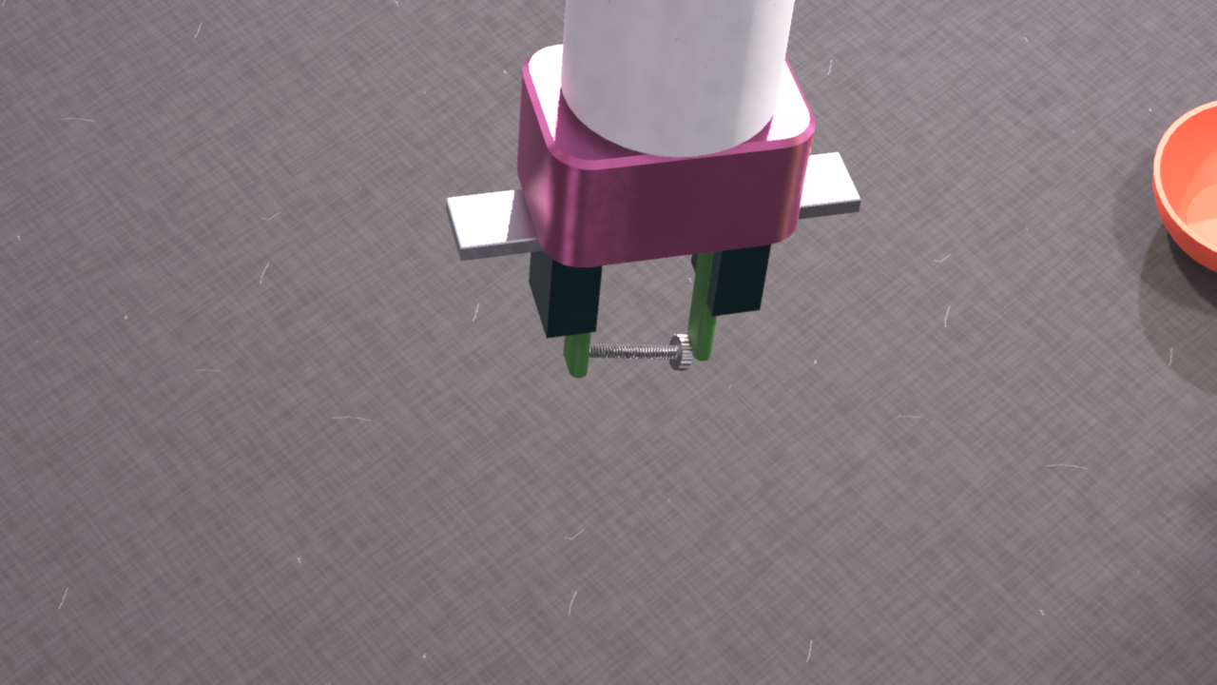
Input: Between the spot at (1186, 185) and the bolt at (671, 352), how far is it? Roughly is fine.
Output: A straight line from the bolt at (671, 352) to the spot at (1186, 185) would be 552 mm long.
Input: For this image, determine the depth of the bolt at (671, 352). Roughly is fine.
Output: The image puts the bolt at (671, 352) at a depth of 733 mm.
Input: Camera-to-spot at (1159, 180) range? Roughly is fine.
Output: The camera is separated from the spot at (1159, 180) by 1154 mm.
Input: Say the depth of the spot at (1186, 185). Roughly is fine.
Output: In camera coordinates, the spot at (1186, 185) has a depth of 1195 mm.
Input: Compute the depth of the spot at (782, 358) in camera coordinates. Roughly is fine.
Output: The spot at (782, 358) is at a depth of 1149 mm.
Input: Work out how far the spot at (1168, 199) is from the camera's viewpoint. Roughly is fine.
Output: The camera's distance to the spot at (1168, 199) comes out to 1183 mm.
